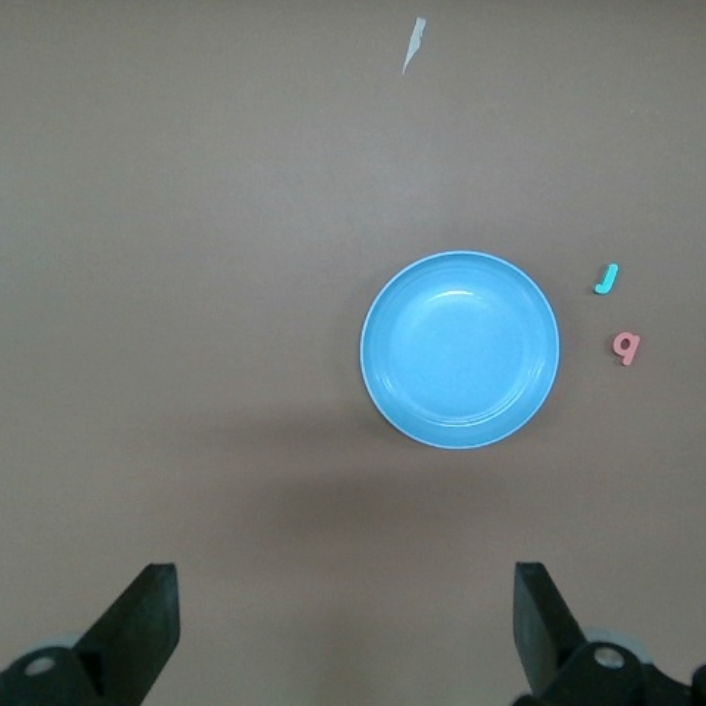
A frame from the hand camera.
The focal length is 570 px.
Find: distance between gripper tips and the blue plate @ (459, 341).
[A] 24 cm
[B] 44 cm

[B]

